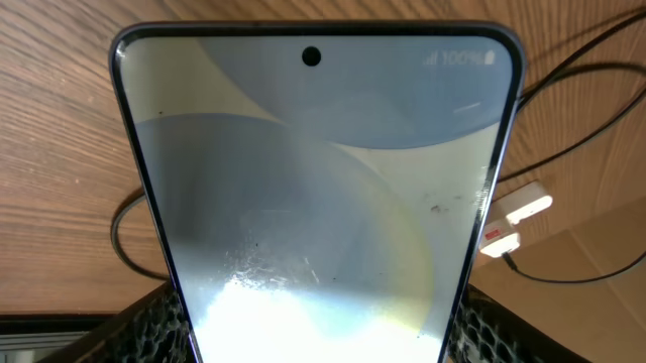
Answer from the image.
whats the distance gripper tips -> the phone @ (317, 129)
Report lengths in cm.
5.5
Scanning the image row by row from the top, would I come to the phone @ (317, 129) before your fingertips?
yes
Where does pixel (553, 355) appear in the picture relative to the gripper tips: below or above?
below
